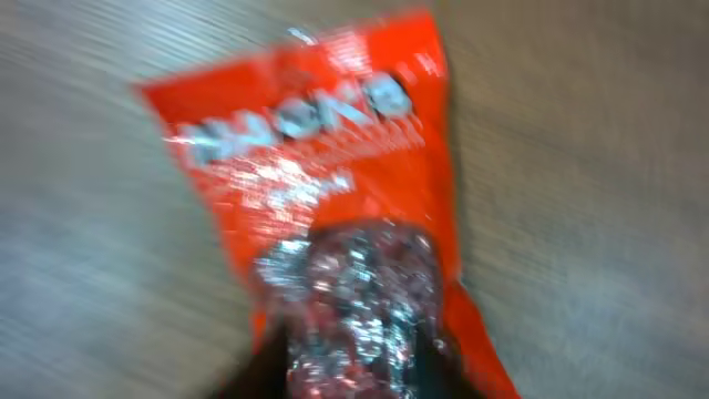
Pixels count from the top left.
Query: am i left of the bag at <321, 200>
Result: no
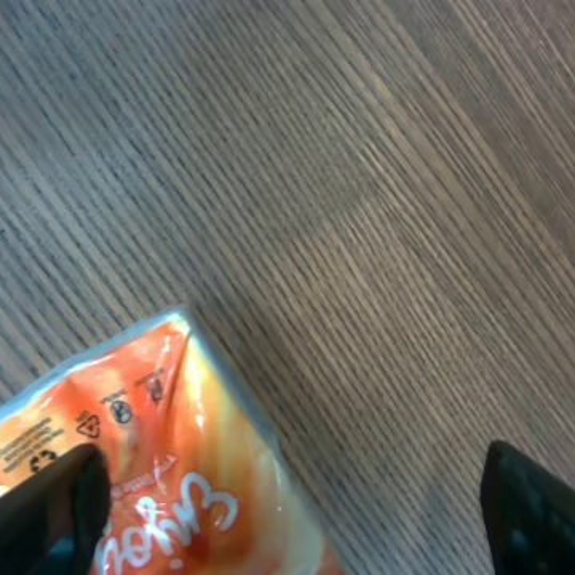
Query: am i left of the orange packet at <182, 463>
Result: no
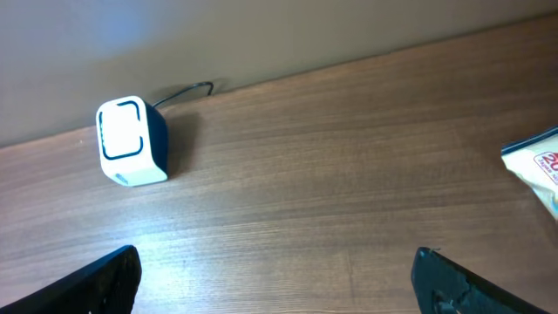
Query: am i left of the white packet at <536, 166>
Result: yes
